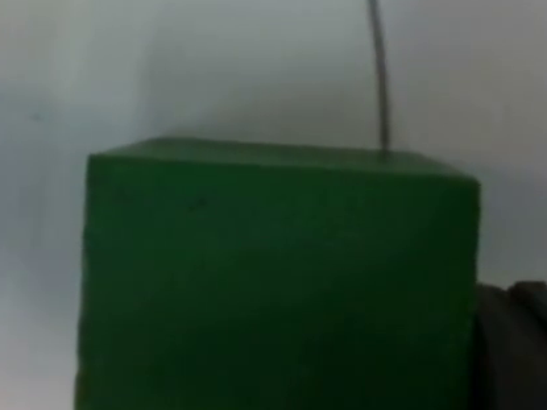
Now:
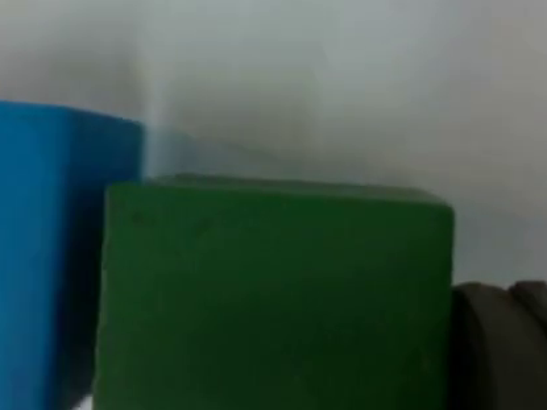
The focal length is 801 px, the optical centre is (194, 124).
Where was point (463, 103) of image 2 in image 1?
[205, 40]
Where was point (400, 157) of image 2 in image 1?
[143, 97]
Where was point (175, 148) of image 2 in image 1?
out of view
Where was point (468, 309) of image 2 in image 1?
on the gripper
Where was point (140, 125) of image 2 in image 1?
out of view
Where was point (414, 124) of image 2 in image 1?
[157, 63]
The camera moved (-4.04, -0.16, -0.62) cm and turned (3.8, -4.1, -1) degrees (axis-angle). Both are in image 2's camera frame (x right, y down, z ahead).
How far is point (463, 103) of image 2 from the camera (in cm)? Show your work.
Same point in image 1: (205, 40)
Lens distortion: small
Without the rotation = (205, 40) rotated by (-3.8, 4.1, 1) degrees = (263, 94)
Parallax in x = 263 - 463 = -200 px
Pixels from centre = 263 - 194 = 69 px
Depth = (focal length · move right - pixels from centre · move ahead) / parallax = (801 · (-4.04) - 69 · (-0.62)) / (-200) = (-3236.04 - (-42.78)) / (-200) = -3193.26 / (-200) = 16.0 cm
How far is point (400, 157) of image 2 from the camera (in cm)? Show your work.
Same point in image 1: (143, 97)
Lens distortion: small
Without the rotation = (143, 97) rotated by (-3.8, 4.1, 1) degrees = (200, 150)
Parallax in x = 200 - 400 = -200 px
Pixels from centre = 200 - 194 = 6 px
Depth = (focal length · move right - pixels from centre · move ahead) / parallax = (801 · (-4.04) - 6 · (-0.62)) / (-200) = (-3236.04 - (-3.72)) / (-200) = -3232.32 / (-200) = 16.2 cm
